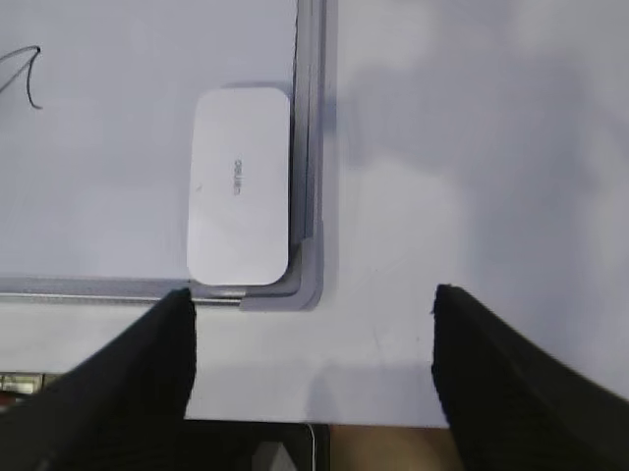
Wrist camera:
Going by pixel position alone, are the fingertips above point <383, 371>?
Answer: Yes.
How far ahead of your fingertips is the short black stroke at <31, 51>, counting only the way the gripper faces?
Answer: The short black stroke at <31, 51>: 0.291 meters.
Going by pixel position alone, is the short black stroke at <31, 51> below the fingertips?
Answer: No.
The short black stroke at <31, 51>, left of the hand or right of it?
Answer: That's left.
